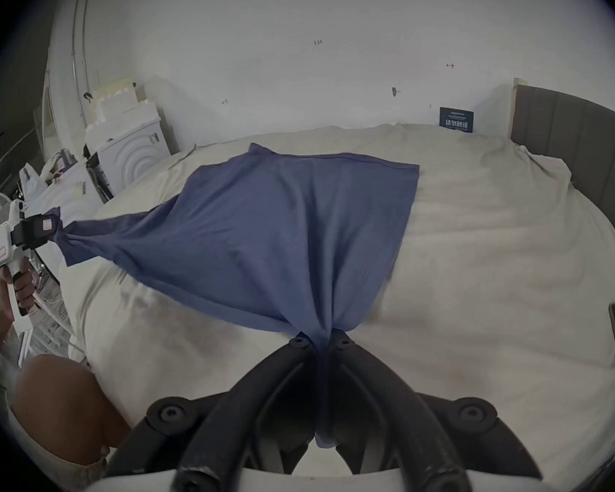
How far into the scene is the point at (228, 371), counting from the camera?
17.0 cm.
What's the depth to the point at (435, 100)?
68.2 cm.
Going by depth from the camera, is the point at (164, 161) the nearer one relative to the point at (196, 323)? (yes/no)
No.
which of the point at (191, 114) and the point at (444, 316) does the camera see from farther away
The point at (191, 114).
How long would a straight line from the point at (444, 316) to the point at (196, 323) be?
27.2 cm.
